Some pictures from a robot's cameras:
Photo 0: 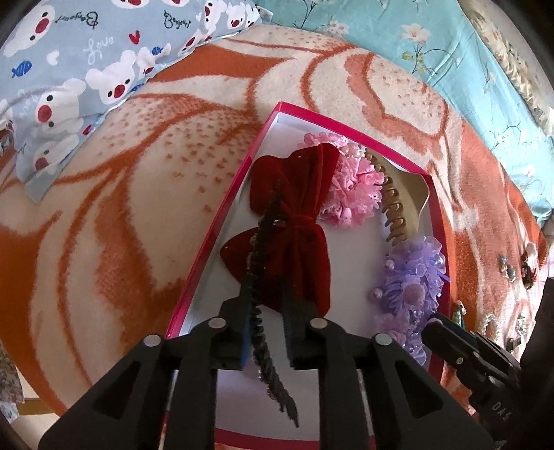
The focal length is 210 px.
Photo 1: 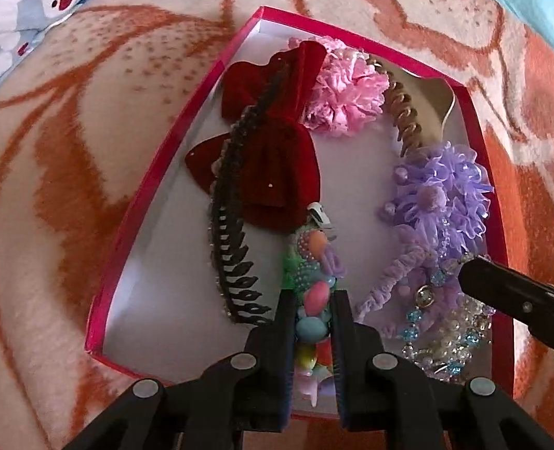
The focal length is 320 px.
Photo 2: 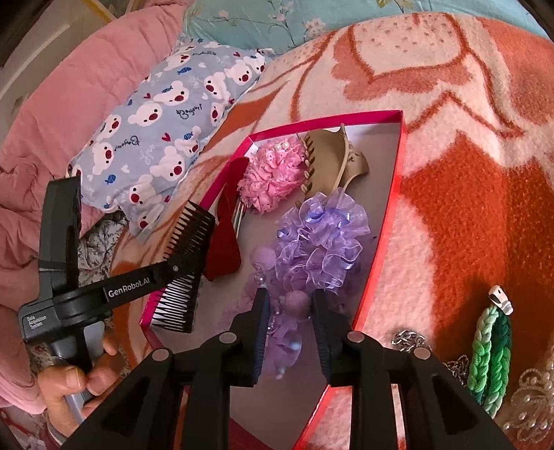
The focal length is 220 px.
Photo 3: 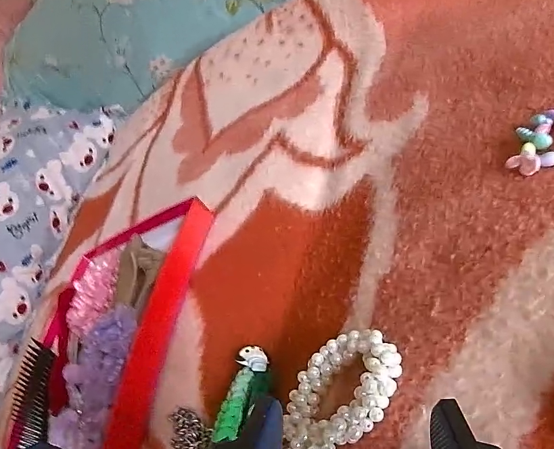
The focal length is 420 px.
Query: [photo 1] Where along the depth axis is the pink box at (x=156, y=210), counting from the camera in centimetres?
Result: 15.6 cm
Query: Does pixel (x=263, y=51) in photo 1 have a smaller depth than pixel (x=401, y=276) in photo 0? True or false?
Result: False
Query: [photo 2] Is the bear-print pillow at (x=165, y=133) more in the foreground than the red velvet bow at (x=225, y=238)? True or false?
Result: False
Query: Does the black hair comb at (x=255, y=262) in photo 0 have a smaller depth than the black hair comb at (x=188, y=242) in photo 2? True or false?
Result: True
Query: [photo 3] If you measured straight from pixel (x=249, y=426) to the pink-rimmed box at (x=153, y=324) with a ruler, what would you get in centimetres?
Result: 21.0 cm
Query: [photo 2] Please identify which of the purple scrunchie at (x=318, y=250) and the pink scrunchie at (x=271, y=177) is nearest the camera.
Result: The purple scrunchie
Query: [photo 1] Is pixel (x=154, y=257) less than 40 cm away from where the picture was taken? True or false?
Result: True
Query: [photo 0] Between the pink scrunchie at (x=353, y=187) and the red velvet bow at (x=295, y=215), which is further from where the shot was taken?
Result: The pink scrunchie
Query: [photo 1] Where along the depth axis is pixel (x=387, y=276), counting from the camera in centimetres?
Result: 14.7 cm
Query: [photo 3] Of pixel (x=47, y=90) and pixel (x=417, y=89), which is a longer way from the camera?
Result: Pixel (x=47, y=90)
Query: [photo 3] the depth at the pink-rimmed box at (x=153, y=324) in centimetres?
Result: 29.1 cm
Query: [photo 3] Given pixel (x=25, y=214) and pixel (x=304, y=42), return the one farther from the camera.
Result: Pixel (x=25, y=214)
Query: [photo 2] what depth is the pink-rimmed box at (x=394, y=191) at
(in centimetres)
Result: 13.5 cm
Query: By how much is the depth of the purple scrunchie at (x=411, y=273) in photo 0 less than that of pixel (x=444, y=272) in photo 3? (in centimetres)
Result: 4.9 cm
